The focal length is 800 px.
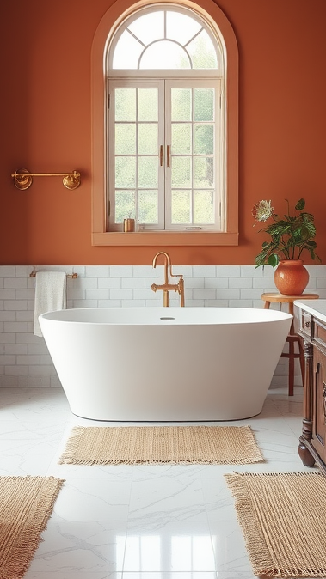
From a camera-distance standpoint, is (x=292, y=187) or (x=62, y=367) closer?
(x=62, y=367)

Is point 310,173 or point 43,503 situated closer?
point 43,503

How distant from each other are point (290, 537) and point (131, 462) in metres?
1.21

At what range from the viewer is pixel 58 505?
3536 mm

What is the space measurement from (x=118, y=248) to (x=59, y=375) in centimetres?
128

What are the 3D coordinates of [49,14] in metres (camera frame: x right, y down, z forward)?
(-0.83, -2.00, 5.80)

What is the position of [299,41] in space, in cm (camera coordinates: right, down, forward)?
(100, -181, 581)

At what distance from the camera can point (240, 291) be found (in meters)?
5.93

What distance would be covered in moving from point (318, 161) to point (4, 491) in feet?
11.2

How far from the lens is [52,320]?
15.9 ft

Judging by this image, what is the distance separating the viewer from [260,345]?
15.7 feet

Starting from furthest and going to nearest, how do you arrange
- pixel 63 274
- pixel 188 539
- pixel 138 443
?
pixel 63 274, pixel 138 443, pixel 188 539

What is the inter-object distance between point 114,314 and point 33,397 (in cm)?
81

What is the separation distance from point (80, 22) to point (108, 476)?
11.3 feet

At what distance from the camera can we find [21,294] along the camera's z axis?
5.93 metres

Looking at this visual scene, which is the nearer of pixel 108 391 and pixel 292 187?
pixel 108 391

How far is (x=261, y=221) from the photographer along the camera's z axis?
581 cm

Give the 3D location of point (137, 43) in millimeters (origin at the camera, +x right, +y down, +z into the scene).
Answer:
(-192, -1837, 5949)

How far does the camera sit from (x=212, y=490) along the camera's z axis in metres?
3.72

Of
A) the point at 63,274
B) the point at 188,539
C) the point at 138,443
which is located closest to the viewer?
the point at 188,539

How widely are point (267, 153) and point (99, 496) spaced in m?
3.13

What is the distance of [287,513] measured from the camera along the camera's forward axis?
3376mm

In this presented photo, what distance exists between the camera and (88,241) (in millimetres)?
5932
